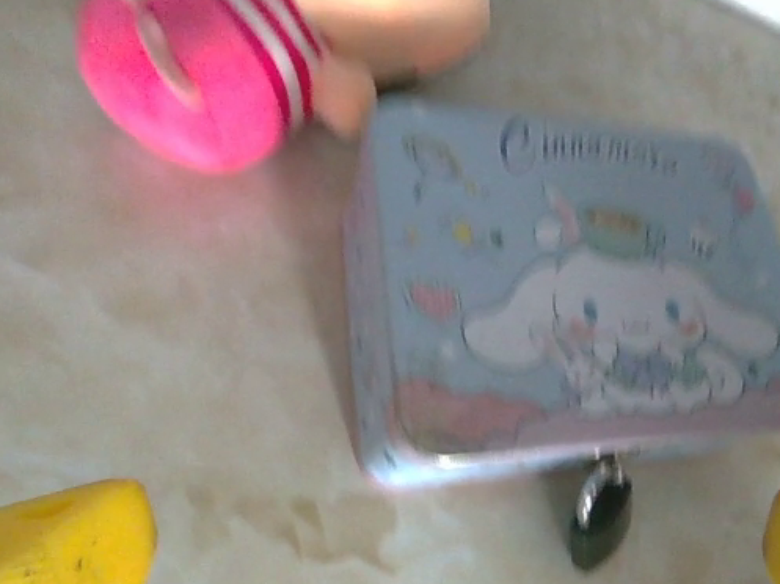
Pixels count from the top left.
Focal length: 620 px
> Is the light-blue cartoon tin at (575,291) located at the right of the gripper, in this picture? True or false?
True.
> Tell me the along-axis distance from the gripper's tips to the light-blue cartoon tin. Roughly is fine.
12 cm.
